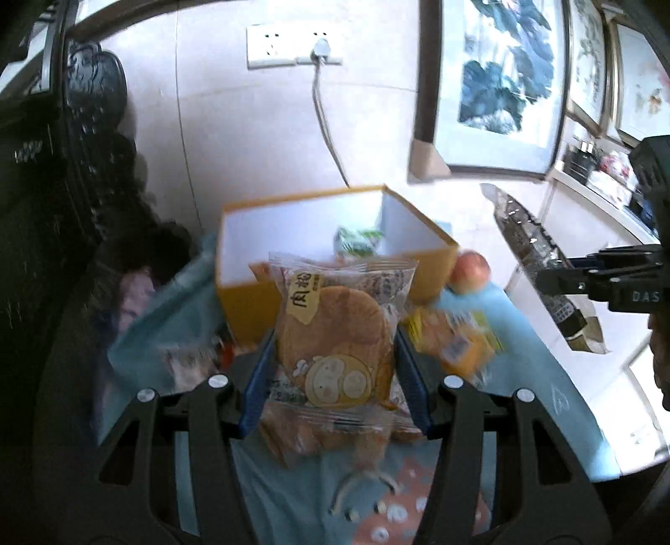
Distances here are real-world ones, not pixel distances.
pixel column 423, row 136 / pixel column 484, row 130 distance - 8.1 inches
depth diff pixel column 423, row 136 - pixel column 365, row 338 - 14.6 inches
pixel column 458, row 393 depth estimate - 2.6 inches
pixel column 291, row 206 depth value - 18.2 inches
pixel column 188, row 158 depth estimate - 15.3 inches
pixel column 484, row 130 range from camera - 19.9 inches
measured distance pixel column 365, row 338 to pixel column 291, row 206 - 15.6 inches
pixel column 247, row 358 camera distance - 3.6 inches
